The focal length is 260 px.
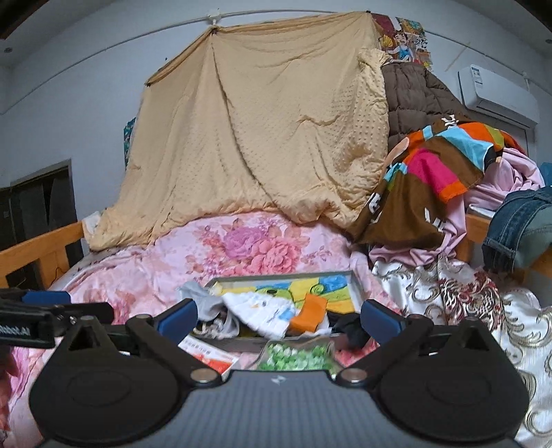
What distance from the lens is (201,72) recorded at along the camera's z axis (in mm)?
1023

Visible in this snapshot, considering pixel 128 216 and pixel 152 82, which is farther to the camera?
pixel 152 82

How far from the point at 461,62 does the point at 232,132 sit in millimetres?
1609

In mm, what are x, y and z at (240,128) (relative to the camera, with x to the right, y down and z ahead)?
(-163, -468, 1000)

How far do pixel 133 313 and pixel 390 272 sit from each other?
0.601 m

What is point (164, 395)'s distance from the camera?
0.045 metres

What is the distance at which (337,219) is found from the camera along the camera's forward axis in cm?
77.3

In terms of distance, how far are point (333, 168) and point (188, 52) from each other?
1029 mm

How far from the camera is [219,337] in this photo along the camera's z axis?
1.264 ft

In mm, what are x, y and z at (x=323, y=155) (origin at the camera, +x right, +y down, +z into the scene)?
(178, -334, 980)

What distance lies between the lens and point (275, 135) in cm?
102.4

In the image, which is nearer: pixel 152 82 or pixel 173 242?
pixel 173 242

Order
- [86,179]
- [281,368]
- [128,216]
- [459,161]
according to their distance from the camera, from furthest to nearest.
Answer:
[86,179] → [128,216] → [459,161] → [281,368]

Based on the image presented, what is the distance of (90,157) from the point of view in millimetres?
1216

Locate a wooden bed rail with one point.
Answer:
(41, 248)

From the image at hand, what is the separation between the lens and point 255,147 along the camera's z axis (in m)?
0.983

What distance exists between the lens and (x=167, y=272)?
667 mm

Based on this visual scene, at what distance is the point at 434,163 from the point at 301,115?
68.7cm
